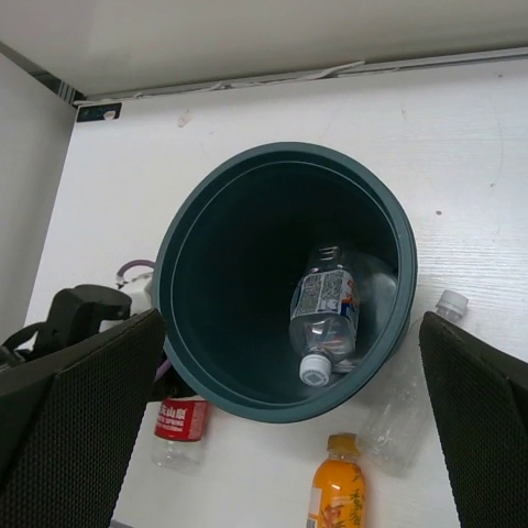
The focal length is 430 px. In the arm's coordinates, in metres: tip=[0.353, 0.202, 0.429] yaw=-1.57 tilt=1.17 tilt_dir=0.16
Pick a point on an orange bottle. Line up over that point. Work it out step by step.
Orange bottle: at (338, 497)
Where the gripper would land: (385, 352)
Offset right in the picture: about -0.092 m
Offset up in the picture: about -0.142 m
Picture right, in the arm's axes = (cos(yaw), sin(yaw)) = (cos(-1.57), sin(-1.57)) = (0.001, -1.000)
Picture up, in the arm's axes = (-sin(yaw), cos(yaw)) = (1.000, 0.001)
Move = offset right * picture right + offset up * picture up = -0.092 * (0.001, -1.000) + (-0.142) * (1.000, 0.001) = (-0.142, 0.092) m
New position = tip + move = (0.353, 0.202) + (-0.142, 0.092) = (0.211, 0.294) m
Length of the move = sqrt((-0.142)^2 + 0.092^2) = 0.169 m
Lined up before the move (within 0.02 m)? 0.169 >= 0.02, so no
